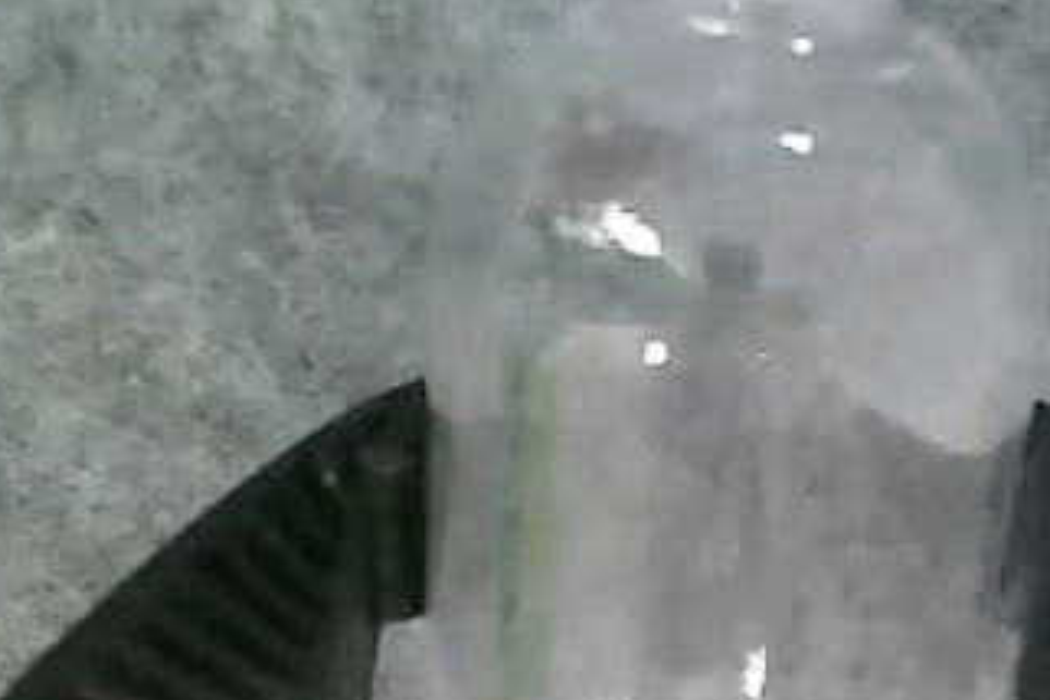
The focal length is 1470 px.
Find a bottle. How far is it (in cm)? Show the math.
Location: (737, 256)
Opposite edges: (430, 370), (1041, 373)
Size in pixels = sqrt((1041 - 430)**2 + (373 - 370)**2) = 611 px
Actual size ~ 5.2 cm
Depth = focal length * actual size / size in pixels = 1470 * 5.2 / 611 = 12.5 cm
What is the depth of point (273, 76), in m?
0.117
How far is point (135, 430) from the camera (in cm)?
12.7
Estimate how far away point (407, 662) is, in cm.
13.2
